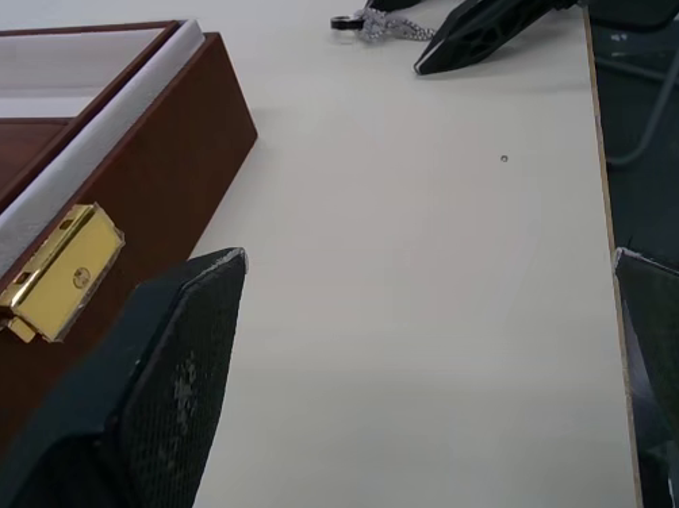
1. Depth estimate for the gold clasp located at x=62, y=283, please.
0.132 m, roughly.
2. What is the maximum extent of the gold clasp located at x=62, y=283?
That's around 0.037 m.
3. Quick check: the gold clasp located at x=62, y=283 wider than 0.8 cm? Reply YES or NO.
YES.
